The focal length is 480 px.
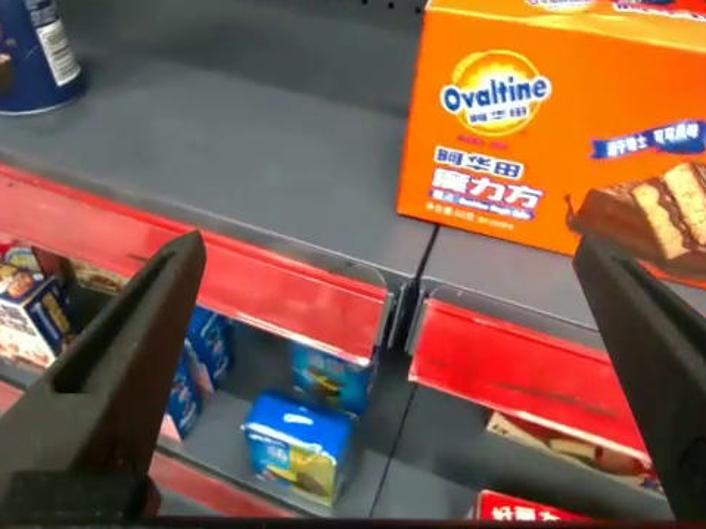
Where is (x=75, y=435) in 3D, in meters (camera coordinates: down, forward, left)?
(0.024, 0.068, 0.039)

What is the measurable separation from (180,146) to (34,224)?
0.093 m

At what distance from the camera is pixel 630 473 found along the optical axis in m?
0.529

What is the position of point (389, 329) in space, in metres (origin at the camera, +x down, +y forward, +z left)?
(0.032, 0.235, -0.018)

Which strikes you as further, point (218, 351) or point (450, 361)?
point (218, 351)

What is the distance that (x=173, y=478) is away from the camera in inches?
22.85

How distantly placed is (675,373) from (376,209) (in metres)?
0.186

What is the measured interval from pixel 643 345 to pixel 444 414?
1.774 feet

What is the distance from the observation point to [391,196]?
0.266 meters

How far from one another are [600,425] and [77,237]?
11.16 inches

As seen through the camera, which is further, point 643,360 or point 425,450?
point 425,450

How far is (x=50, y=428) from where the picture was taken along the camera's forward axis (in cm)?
6.9

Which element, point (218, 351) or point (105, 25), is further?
point (218, 351)

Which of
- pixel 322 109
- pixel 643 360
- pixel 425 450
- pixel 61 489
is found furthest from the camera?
pixel 425 450

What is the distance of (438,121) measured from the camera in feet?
0.694

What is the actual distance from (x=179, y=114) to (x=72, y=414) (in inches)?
11.17

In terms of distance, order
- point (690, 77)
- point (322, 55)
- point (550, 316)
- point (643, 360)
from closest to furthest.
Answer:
point (643, 360) → point (690, 77) → point (550, 316) → point (322, 55)

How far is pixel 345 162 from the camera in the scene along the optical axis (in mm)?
286

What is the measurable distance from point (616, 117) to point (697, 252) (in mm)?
78

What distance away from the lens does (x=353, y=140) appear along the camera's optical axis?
0.303 meters

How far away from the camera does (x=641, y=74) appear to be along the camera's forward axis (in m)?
0.174

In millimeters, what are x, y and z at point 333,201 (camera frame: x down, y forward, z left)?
(-34, 261, 10)

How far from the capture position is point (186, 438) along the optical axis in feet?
1.883
